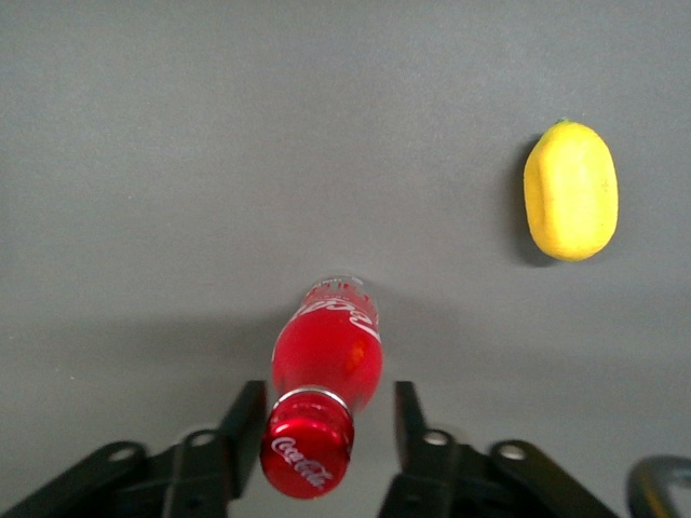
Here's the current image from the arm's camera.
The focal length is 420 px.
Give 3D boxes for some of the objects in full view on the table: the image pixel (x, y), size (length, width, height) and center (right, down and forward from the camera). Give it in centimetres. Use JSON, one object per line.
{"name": "yellow lemon", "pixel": [570, 182], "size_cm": [8.7, 4.9, 4.1], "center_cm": [14.3, -4.4, 27.2]}

